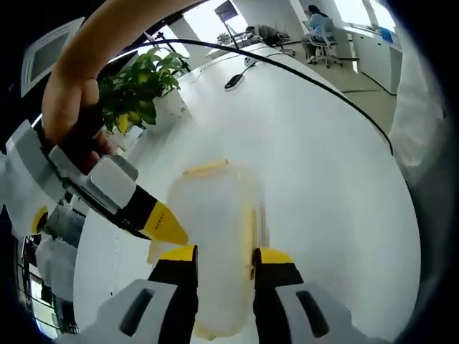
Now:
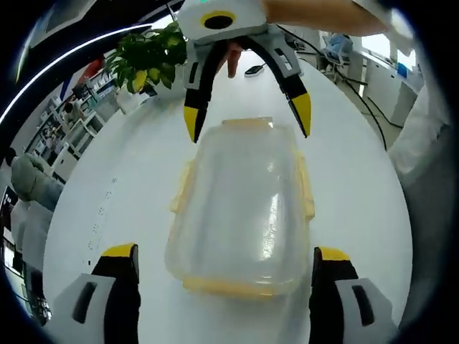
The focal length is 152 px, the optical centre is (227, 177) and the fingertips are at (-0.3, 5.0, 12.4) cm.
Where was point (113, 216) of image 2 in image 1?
[125, 255]
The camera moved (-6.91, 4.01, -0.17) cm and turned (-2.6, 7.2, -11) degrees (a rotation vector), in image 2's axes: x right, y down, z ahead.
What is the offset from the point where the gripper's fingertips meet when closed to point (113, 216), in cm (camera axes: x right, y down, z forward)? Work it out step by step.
In image 1: (125, 255)
Lens distortion: too large to triangulate
Depth ~ 23.4 cm
Right of the camera ~ -22.9 cm
Down from the camera ~ 8.0 cm
From the fingertips = (right, down, depth) - fingertips = (-22.9, 8.0, 23.4) - (-0.3, 5.0, 12.4) = (-22.6, 3.0, 11.0) cm
Would closing now pinch that exact spot? no
